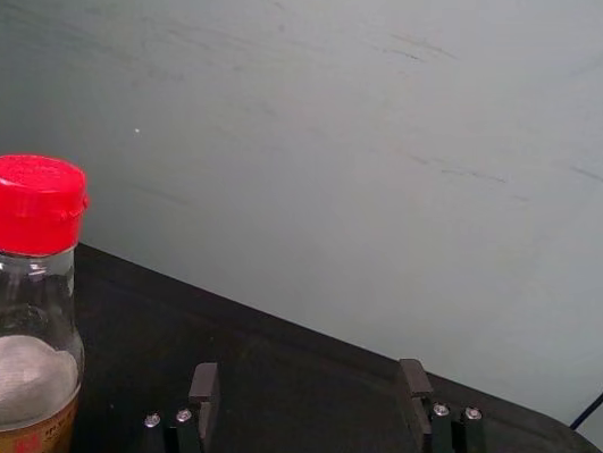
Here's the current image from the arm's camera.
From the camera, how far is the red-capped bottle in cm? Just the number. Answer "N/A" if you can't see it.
15.0
